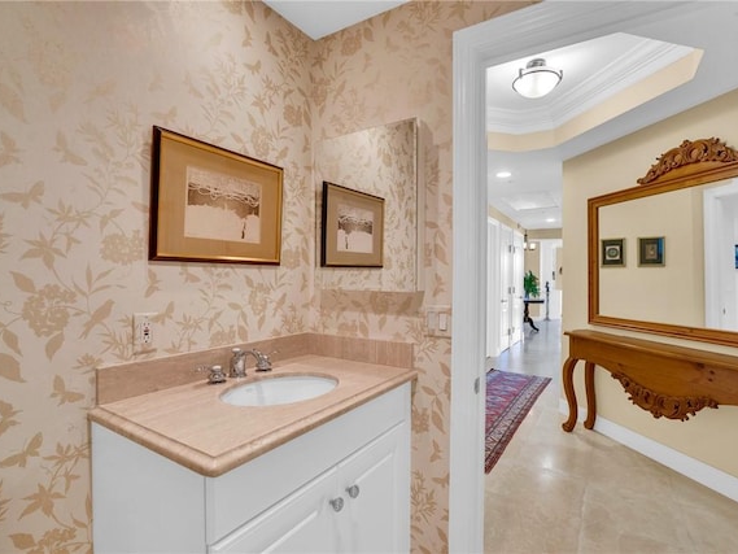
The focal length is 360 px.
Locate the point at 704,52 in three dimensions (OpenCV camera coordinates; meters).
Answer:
(1.61, -1.08, 1.69)

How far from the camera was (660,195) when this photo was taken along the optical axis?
96.6 inches

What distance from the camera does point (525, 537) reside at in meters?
1.77

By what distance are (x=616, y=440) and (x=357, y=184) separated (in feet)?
9.41

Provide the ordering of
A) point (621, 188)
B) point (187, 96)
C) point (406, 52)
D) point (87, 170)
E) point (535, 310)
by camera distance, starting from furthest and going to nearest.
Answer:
point (535, 310) → point (621, 188) → point (406, 52) → point (187, 96) → point (87, 170)

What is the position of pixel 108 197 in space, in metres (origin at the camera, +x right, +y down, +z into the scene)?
(-0.78, -0.24, 1.10)

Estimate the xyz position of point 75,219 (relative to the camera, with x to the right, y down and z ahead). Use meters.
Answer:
(-0.83, -0.16, 1.03)

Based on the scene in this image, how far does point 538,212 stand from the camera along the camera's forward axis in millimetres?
6513

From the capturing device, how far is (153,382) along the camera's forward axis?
119cm

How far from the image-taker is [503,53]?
53.4 inches

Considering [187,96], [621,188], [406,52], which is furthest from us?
[621,188]

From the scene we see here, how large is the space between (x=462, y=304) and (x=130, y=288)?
1.14m

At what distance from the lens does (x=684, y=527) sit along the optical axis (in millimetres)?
1839

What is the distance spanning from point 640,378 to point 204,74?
2.98 meters

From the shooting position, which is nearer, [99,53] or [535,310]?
[99,53]

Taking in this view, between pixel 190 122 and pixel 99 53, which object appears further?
pixel 190 122

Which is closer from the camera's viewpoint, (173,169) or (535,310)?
(173,169)

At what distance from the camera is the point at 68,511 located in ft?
3.39

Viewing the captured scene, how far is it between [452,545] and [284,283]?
1270 mm

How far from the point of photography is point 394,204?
1554 mm

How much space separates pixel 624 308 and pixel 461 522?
2157 millimetres

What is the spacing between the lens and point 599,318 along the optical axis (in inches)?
113

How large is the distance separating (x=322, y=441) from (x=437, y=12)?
1651mm
